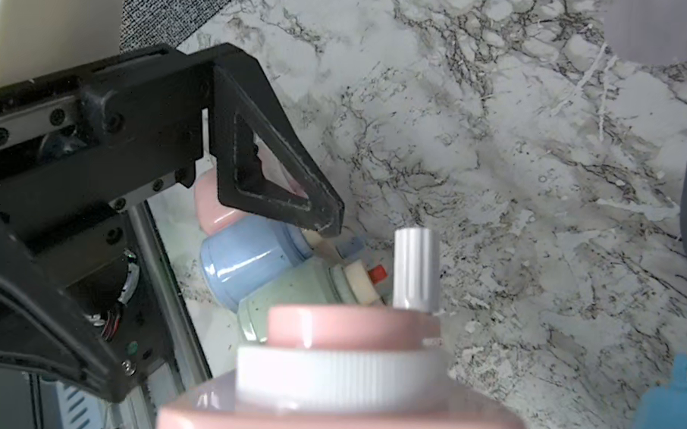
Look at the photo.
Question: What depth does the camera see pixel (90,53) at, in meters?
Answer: about 0.185 meters

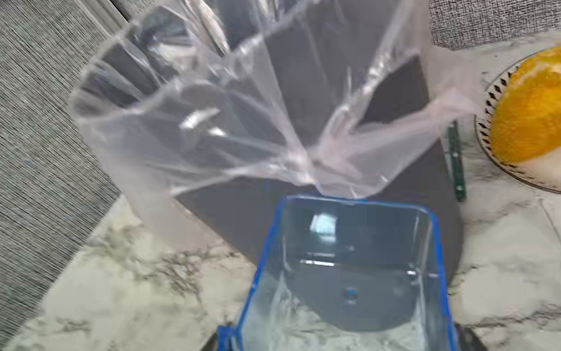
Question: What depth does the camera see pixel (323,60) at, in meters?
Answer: about 0.167 meters

